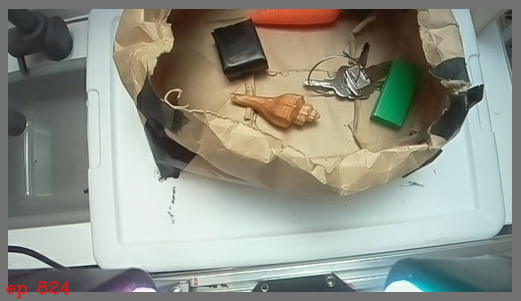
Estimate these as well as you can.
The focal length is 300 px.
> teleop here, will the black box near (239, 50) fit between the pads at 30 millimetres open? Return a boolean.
false
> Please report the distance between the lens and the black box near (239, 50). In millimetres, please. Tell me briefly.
Relative to the camera, the black box near (239, 50) sits at a depth of 278 millimetres.
